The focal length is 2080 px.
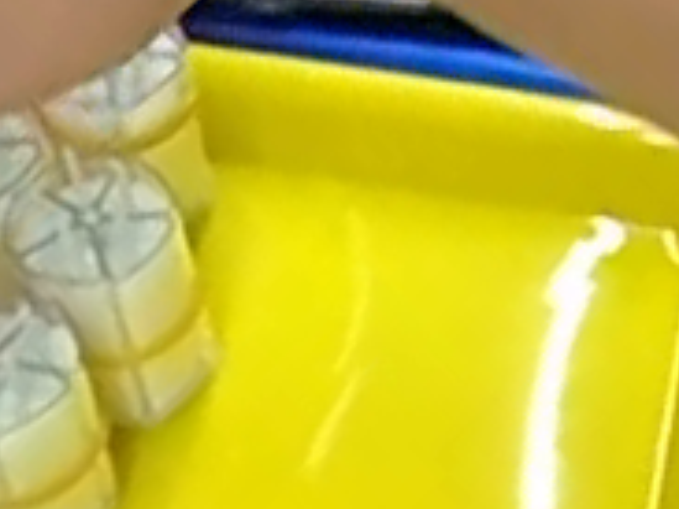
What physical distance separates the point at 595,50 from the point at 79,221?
0.141 meters

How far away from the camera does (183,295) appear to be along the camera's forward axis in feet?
1.645

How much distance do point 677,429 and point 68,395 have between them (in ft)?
0.466

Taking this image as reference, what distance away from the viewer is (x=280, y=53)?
57.6 cm

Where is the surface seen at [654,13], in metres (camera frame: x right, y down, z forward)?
(0.061, -0.046, 0.397)

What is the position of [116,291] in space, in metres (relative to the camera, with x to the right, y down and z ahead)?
(-0.050, 0.008, 0.481)

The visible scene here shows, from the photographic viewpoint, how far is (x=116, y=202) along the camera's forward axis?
0.489 m

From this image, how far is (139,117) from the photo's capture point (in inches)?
20.37

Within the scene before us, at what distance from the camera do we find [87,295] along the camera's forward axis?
0.479m

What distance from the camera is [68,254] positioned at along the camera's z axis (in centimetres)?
48.1

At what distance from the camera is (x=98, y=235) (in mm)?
487

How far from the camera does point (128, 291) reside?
0.485 metres

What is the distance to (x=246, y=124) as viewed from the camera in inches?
22.26

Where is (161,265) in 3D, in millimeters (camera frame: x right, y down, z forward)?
(-41, 2, 490)
